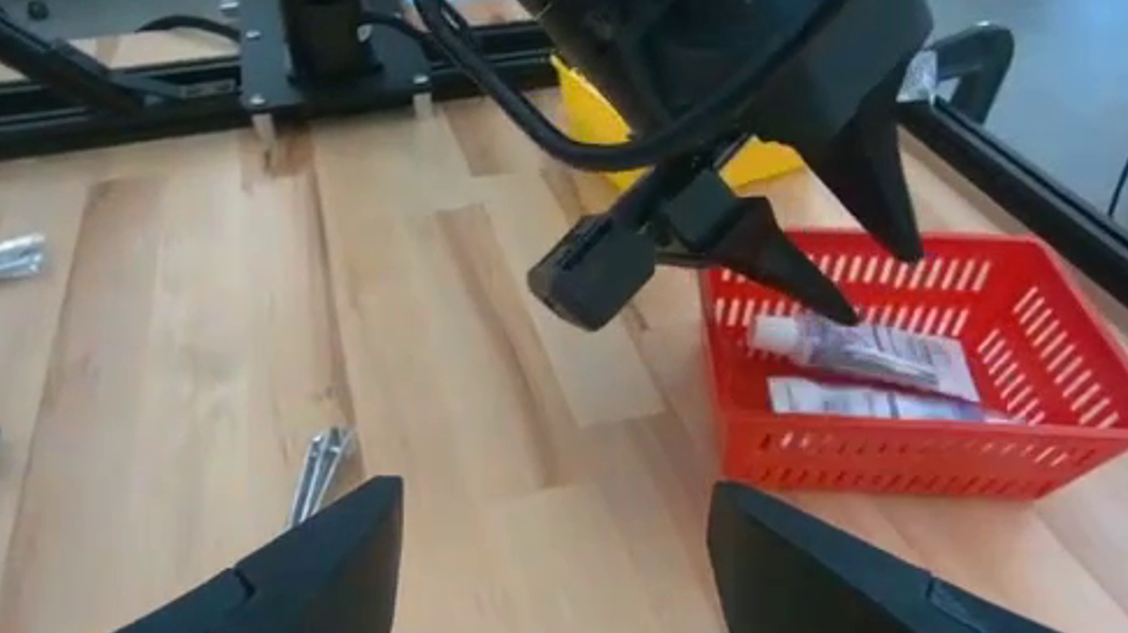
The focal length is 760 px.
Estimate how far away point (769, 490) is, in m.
0.301
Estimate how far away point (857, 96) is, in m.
0.195
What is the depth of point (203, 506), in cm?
29.9
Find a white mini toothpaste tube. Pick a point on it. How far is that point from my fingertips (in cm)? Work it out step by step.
Where the fingertips would meet: pixel (572, 504), depth ~ 10.9 cm
White mini toothpaste tube: pixel (797, 395), depth ~ 32.6 cm
Ahead = object depth - fingertip depth = 32.6 - 10.9 = 21.7 cm
Right of the fingertips ~ 11.9 cm
Down from the fingertips ~ -1.0 cm
Distance = sqrt(ahead**2 + right**2 + down**2) = sqrt(21.7**2 + 11.9**2 + (-1.0)**2) = 24.8 cm
